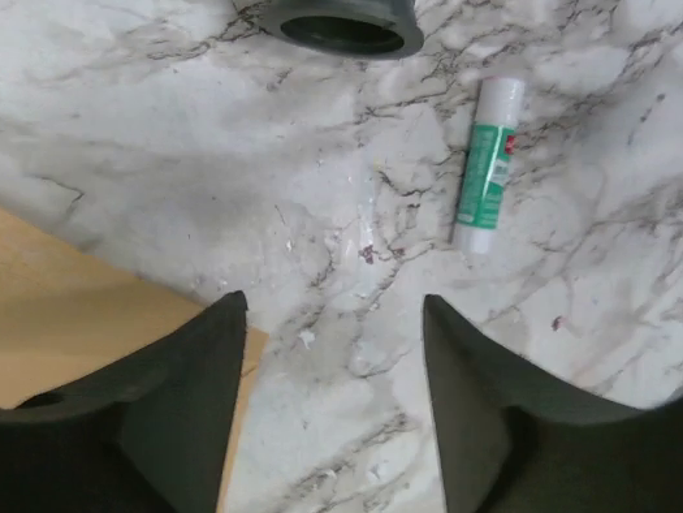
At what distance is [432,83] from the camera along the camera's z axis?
22.8 cm

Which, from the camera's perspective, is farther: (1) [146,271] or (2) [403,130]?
(2) [403,130]

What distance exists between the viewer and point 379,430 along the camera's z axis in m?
0.27

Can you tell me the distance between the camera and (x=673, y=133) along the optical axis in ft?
1.08

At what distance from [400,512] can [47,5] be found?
28.6cm

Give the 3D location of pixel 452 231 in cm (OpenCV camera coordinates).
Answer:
(5.6, -1.3, 25.6)

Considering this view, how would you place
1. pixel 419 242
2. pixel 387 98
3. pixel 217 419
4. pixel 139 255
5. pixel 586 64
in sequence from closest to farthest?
pixel 217 419 < pixel 139 255 < pixel 387 98 < pixel 419 242 < pixel 586 64

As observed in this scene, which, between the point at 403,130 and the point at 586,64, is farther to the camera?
the point at 586,64

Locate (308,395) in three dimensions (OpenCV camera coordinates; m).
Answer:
(-0.015, 0.064, 0.238)

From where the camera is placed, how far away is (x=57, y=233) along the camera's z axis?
17.1 centimetres

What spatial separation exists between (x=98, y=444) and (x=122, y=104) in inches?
5.40

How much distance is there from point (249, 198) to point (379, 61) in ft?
0.26

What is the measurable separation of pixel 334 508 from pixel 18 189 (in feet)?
0.68

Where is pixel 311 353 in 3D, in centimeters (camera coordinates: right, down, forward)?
(-1.3, 4.4, 23.3)

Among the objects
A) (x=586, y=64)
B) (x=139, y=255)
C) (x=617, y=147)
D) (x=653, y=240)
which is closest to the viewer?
(x=139, y=255)

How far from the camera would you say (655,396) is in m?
0.40

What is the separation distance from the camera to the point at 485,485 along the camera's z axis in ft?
0.26

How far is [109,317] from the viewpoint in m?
0.18

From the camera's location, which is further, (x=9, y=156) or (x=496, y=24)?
(x=496, y=24)

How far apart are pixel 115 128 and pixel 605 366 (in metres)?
0.34

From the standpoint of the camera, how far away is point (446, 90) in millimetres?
233

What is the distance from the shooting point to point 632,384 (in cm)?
38.2

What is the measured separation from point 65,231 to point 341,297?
11.4 centimetres
